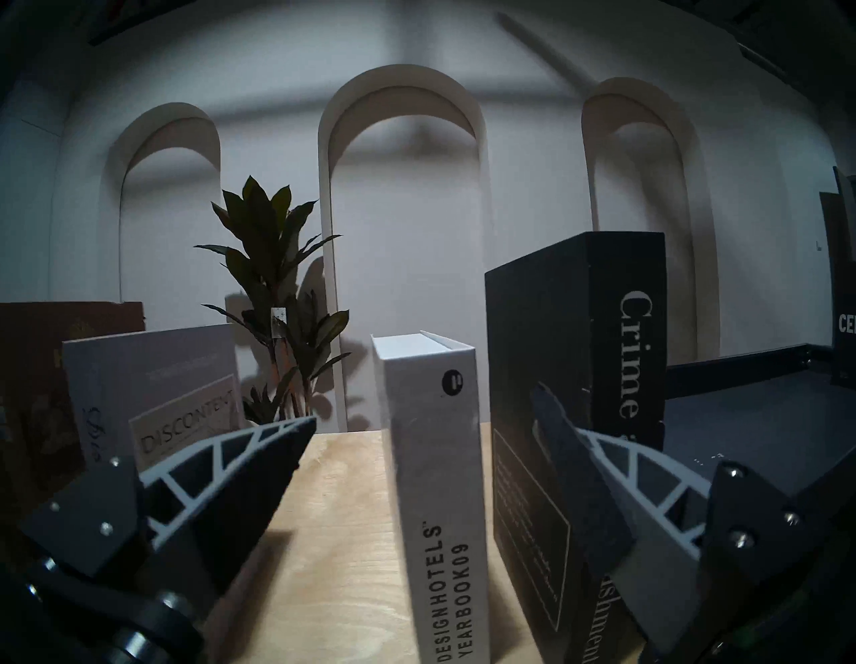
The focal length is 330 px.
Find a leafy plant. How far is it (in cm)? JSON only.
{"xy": [265, 224], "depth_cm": 117.8}
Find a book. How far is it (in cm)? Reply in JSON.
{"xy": [426, 377], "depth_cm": 15.4}
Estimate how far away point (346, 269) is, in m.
1.674
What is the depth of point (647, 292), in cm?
13.0
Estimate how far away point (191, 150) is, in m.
1.575
